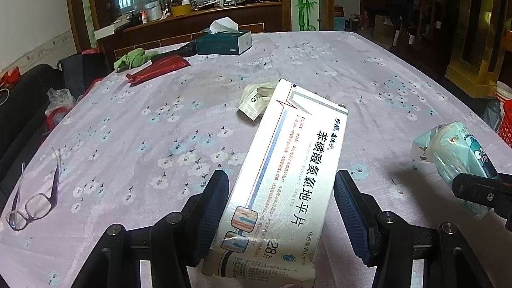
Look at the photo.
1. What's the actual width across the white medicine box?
Approximately 5 cm.
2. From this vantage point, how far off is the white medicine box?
Approximately 11 cm.
